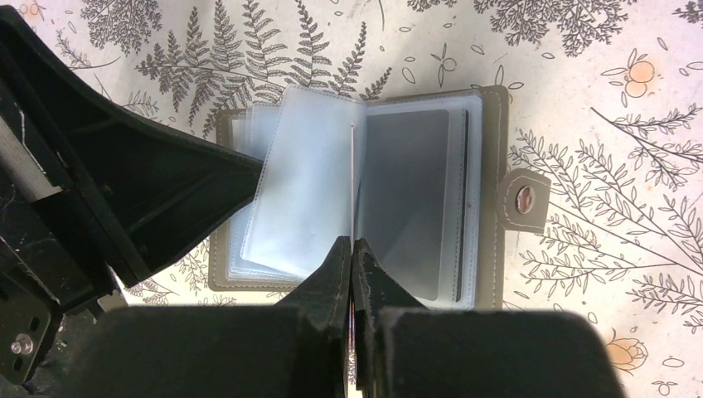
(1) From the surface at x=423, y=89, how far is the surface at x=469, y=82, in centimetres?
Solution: ~2.3 centimetres
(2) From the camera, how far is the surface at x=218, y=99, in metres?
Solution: ~0.210 metres
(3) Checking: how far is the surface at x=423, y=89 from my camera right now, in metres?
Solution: ~0.184 metres
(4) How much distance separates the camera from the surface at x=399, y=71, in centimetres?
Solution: ~18.6 centimetres
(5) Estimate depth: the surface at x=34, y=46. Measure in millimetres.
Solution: ~103 millimetres
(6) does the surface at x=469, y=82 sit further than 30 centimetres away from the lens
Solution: no
